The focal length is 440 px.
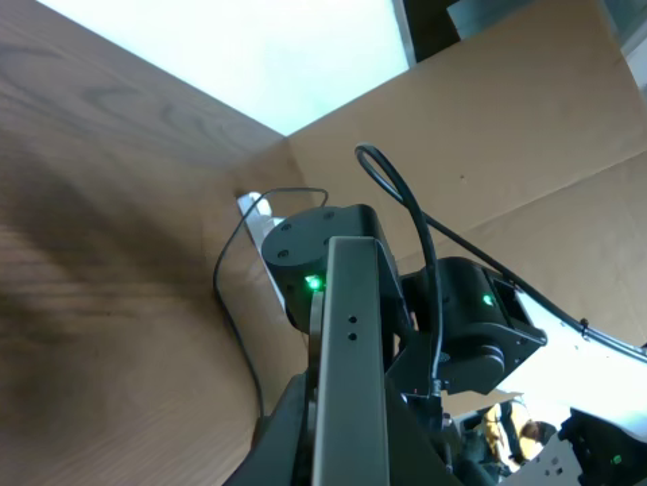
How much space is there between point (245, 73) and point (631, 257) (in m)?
0.889

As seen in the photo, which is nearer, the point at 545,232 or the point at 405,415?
the point at 405,415

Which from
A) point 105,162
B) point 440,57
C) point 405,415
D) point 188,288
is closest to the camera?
point 405,415

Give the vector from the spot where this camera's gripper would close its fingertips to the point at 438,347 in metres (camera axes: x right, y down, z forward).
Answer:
(0.063, 0.029, 0.163)

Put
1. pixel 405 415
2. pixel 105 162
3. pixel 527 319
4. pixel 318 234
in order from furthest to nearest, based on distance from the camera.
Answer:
pixel 105 162 → pixel 527 319 → pixel 318 234 → pixel 405 415

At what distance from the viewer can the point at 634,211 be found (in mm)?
906

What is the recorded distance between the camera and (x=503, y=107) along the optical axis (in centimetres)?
98.4

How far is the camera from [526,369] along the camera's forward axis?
0.944ft

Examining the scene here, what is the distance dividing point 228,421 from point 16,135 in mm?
334

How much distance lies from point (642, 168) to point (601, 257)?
0.210 meters

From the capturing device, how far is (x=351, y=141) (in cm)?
110.8

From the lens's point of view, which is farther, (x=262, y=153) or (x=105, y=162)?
(x=262, y=153)

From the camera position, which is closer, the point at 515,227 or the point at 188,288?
the point at 188,288

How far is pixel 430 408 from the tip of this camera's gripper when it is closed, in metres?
0.199

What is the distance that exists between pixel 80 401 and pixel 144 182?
267 mm

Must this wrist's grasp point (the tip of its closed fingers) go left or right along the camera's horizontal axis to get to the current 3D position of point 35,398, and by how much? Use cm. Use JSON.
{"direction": "left", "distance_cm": 19.8}

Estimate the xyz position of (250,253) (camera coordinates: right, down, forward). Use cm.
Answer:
(-11.3, 1.6, 69.7)

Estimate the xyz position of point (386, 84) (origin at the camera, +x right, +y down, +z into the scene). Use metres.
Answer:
(0.156, -0.391, 1.073)

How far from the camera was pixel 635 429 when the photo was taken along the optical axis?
335 mm

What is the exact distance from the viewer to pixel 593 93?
921mm

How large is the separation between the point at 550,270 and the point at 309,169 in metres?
0.633

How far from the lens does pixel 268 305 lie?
2.237 feet

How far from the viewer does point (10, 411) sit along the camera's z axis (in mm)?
288

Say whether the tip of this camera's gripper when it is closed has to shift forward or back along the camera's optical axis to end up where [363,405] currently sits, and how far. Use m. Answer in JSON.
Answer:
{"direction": "back", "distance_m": 0.021}

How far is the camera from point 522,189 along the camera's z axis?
3.207ft

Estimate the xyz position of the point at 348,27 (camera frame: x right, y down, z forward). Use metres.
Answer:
(0.046, -0.388, 0.787)

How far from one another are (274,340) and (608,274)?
759 mm
